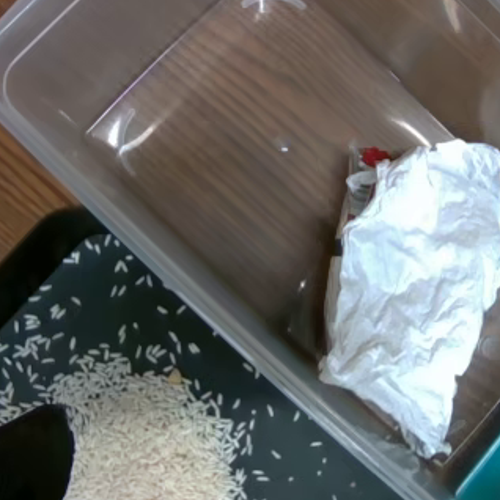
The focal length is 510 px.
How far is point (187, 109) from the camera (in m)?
0.298
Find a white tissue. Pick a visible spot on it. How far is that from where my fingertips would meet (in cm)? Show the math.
Where the fingertips would meet: pixel (312, 435), depth: about 9.5 cm
White tissue: pixel (464, 219), depth: about 27.7 cm
Ahead = object depth - fingertip depth = 27.7 - 9.5 = 18.2 cm
Right of the fingertips: about 8.1 cm
Down from the fingertips: about -5.3 cm
Distance = sqrt(ahead^2 + right^2 + down^2) = sqrt(18.2^2 + 8.1^2 + (-5.3)^2) = 20.6 cm
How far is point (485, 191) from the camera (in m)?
0.293
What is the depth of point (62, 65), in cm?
23.0
